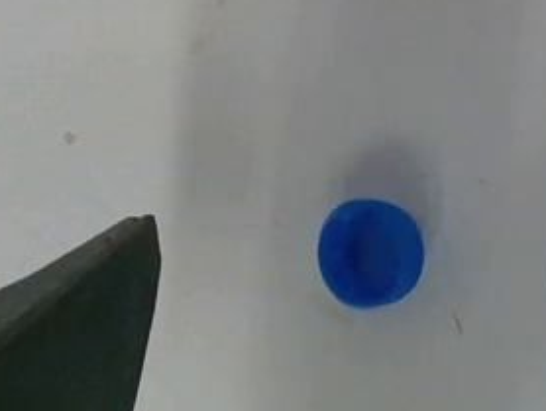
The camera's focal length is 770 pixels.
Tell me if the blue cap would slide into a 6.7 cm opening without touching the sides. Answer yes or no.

yes

